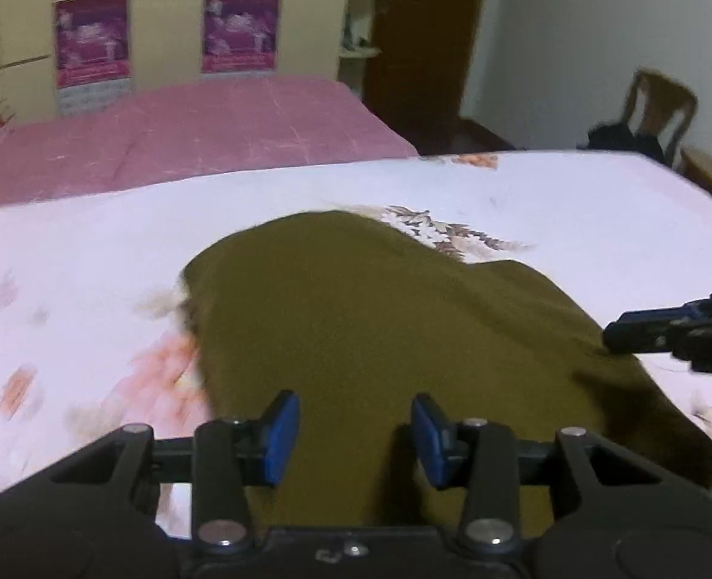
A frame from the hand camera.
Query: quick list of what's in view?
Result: gripper jaws, olive cloth, floral sheet, pink cover, posters, door, chair
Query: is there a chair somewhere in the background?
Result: Yes, at the right
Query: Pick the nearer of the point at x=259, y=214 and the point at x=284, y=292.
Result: The point at x=284, y=292, I think.
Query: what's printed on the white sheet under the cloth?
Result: It has a floral print with pinkish-orange flowers and brown leaves.
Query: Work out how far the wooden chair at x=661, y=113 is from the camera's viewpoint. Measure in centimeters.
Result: 166.9 cm, roughly.
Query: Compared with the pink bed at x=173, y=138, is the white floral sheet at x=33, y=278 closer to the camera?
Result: Yep
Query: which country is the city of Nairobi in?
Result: Kenya
